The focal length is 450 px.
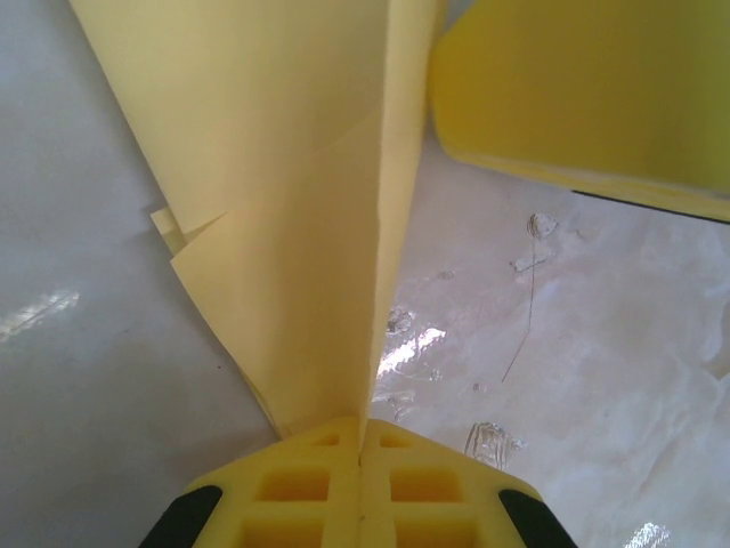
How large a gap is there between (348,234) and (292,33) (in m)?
0.040

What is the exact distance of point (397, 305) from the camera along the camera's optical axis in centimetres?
9.8

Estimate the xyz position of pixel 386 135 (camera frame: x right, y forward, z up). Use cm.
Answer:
(0.6, 9.3, 2.9)

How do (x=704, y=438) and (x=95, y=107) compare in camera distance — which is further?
(x=704, y=438)

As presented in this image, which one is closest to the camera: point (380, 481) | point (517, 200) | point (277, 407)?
point (380, 481)

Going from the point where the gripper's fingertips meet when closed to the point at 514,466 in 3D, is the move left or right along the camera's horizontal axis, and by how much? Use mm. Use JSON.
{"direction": "right", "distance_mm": 39}

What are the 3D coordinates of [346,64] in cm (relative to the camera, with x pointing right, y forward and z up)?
(-0.2, 9.0, 4.3)

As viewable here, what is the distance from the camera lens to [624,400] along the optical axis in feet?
0.425

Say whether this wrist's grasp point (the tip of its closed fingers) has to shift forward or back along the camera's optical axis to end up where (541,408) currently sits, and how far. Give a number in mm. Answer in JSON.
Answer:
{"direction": "forward", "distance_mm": 23}

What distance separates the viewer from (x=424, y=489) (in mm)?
72

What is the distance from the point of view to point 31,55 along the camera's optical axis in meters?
0.070

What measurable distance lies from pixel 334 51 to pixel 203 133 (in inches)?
1.22

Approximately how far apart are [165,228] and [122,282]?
0.012 m

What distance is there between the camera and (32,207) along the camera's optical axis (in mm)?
72

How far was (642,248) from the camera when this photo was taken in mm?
130

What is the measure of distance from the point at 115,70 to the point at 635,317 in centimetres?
14.1

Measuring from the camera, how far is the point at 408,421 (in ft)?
0.332

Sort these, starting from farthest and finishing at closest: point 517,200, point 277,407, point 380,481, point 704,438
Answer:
point 704,438, point 517,200, point 277,407, point 380,481

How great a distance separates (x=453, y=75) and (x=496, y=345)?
6.5 cm

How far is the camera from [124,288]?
0.078 metres

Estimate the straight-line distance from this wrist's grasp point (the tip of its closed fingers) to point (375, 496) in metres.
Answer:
0.032

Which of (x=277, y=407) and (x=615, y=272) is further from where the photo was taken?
(x=615, y=272)

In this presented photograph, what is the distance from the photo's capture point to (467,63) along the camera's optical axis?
0.066 meters

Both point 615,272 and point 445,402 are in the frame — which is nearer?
point 445,402

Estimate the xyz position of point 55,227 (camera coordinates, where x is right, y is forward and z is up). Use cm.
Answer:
(-5.0, 7.3, 0.8)

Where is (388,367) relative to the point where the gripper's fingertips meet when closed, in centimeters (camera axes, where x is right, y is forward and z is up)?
(0.6, 0.4, 1.5)

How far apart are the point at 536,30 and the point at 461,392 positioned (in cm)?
7.9
